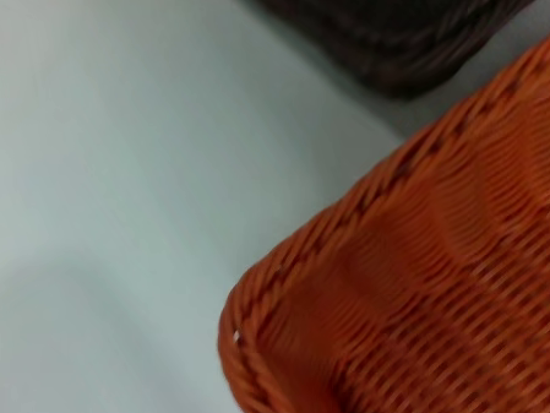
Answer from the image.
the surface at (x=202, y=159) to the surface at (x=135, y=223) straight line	4.7 cm
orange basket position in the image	(x=453, y=335)
